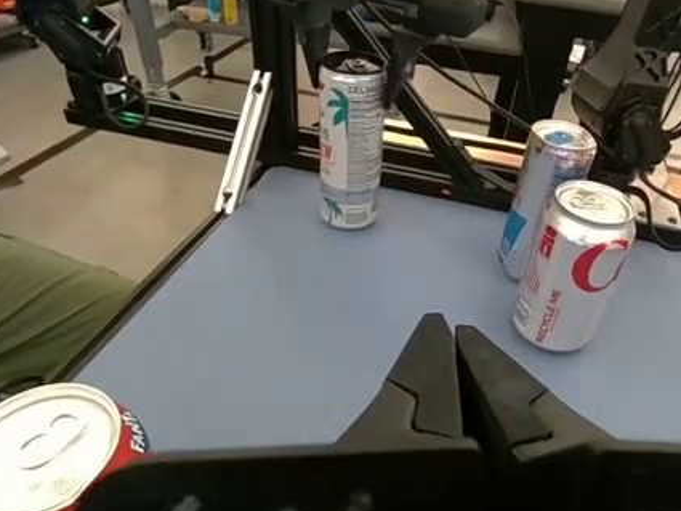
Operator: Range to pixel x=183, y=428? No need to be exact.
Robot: approximately 13 inches
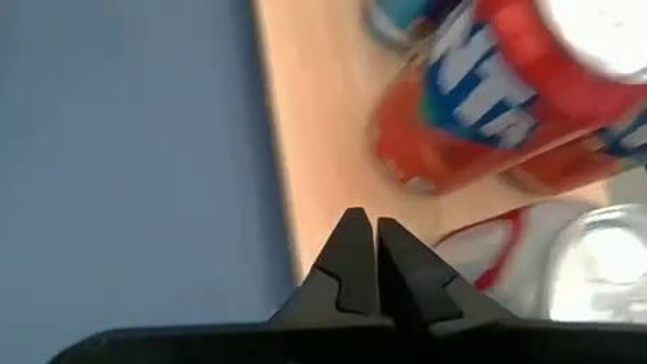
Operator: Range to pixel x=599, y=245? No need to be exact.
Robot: approximately 4 inches
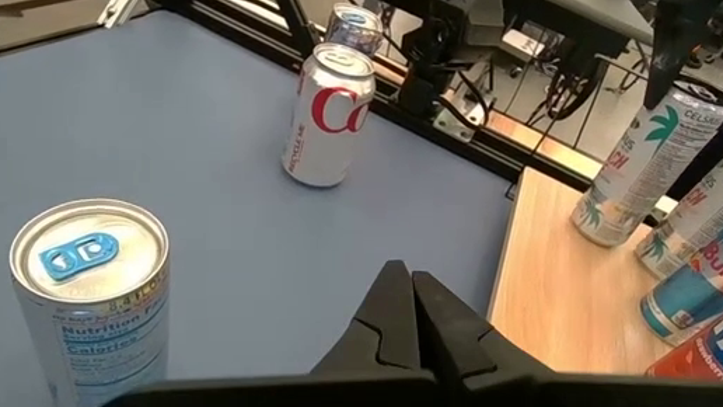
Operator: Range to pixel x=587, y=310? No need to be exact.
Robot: approximately 14 inches
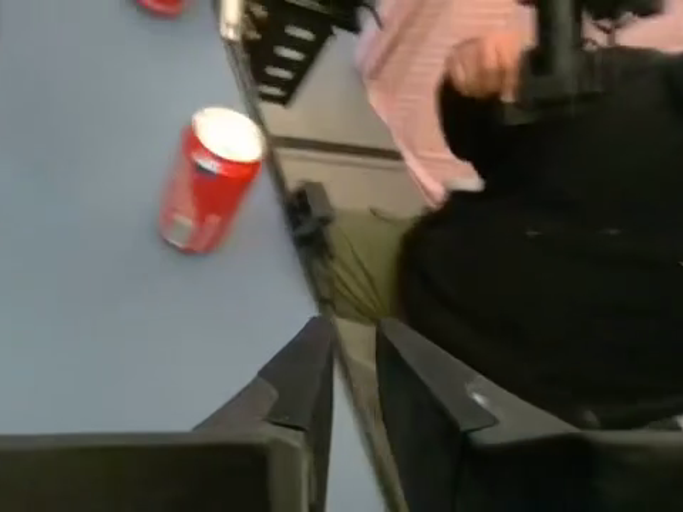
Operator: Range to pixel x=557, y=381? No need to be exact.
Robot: approximately 21 inches
